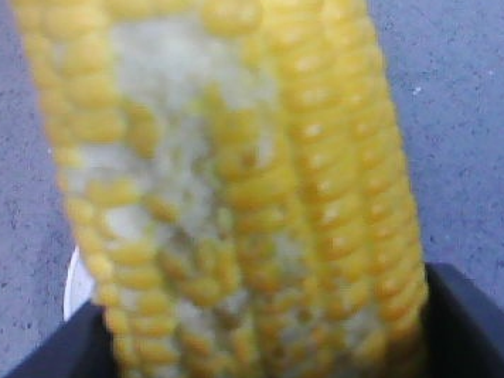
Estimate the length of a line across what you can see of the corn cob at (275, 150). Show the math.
True span ~ 4.9 cm
Edges: (66, 207), (395, 119)
Span in pixels = sqrt((395 - 66)**2 + (207 - 119)**2) = 341 px
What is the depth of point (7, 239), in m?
0.453
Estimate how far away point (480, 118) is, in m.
0.484
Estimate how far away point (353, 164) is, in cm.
9.8
